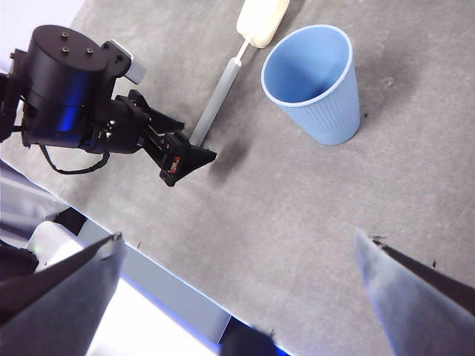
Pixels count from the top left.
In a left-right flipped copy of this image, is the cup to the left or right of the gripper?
Left.
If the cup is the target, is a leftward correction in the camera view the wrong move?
Yes.
